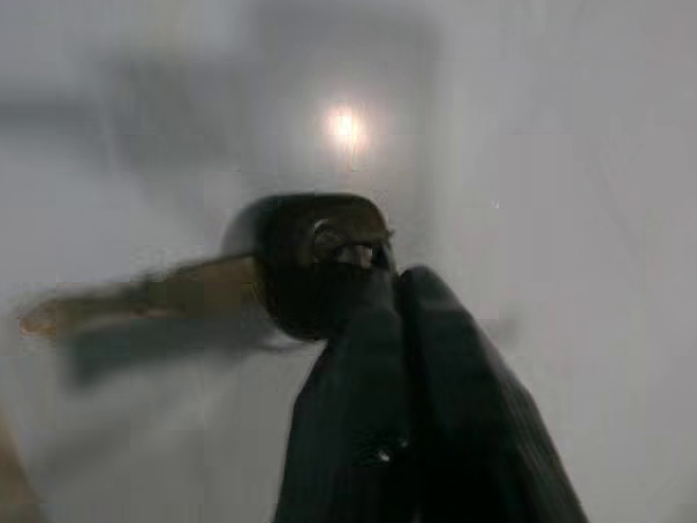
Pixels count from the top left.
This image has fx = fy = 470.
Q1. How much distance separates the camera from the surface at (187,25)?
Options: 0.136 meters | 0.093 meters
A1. 0.093 meters

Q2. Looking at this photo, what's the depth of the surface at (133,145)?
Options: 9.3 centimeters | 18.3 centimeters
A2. 9.3 centimeters

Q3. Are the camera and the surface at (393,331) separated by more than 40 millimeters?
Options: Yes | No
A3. Yes

